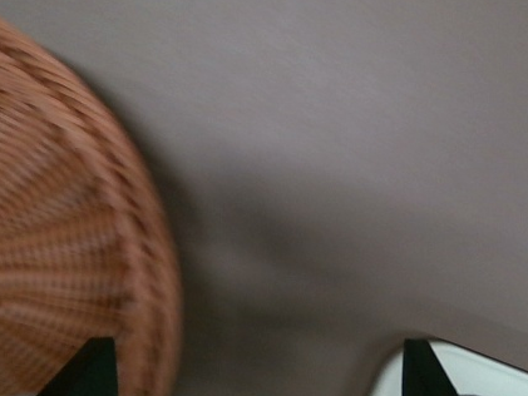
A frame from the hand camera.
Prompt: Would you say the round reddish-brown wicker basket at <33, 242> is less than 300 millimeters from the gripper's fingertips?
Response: yes

